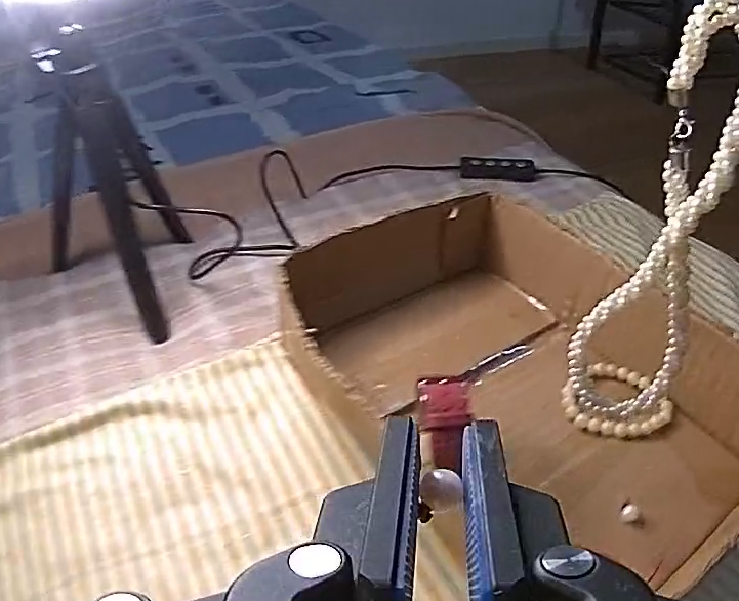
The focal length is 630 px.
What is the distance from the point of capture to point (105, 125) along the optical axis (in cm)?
35.5

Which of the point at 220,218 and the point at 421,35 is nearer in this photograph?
the point at 220,218

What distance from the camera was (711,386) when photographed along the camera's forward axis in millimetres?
311

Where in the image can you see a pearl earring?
(442,489)

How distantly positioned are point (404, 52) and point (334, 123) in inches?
52.40

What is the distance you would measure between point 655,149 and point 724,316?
1221 millimetres

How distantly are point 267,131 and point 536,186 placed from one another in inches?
11.91

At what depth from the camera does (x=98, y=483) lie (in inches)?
11.78

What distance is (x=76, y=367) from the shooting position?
368mm

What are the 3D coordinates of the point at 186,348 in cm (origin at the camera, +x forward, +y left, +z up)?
(38.8, 11.6, -3.0)

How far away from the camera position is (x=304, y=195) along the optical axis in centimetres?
53.5

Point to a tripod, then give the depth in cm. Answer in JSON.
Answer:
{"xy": [123, 211], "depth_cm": 37.7}

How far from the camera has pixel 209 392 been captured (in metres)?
0.353

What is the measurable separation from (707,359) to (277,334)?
0.845 ft

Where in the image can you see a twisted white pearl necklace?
[650,286]

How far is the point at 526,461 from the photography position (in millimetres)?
313

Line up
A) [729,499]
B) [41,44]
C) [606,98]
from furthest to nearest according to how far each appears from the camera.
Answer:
[606,98]
[41,44]
[729,499]

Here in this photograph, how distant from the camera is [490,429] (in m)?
0.118

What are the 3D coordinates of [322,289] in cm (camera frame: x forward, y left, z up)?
(37.3, 2.8, 0.6)

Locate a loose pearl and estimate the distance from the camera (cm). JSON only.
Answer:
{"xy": [630, 511], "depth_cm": 27.6}

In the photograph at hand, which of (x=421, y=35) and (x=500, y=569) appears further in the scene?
(x=421, y=35)
